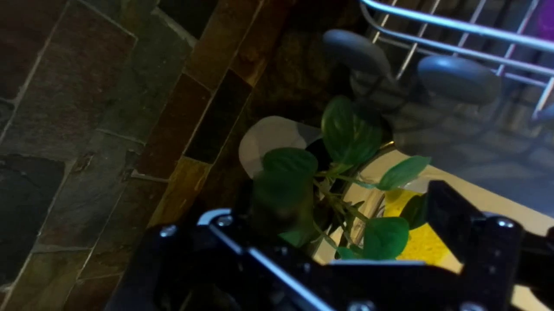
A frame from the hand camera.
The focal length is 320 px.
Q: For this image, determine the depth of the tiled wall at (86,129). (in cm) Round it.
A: 22 centimeters
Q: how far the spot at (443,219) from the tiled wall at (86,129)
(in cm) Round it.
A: 23 centimeters
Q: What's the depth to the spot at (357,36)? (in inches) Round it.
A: 7 inches
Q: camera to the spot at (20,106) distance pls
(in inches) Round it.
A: 7 inches
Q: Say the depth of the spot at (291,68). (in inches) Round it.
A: 14 inches
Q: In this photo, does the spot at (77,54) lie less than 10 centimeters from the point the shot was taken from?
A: Nope
